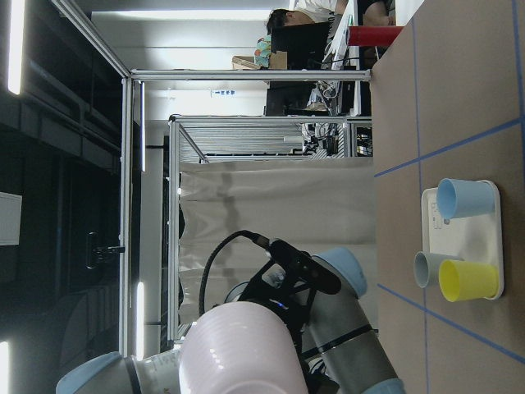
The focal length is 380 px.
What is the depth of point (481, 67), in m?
0.733
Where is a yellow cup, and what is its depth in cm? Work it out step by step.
Location: (463, 279)
Edges: (468, 261), (468, 299)
Apparent size = 299 − 261 = 38 px
Actual size ≈ 6.6 cm
Depth = focal length × actual size ÷ apparent size = 380 × 6.6 ÷ 38 = 66.0 cm
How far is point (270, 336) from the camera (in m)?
0.275
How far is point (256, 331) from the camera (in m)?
0.275
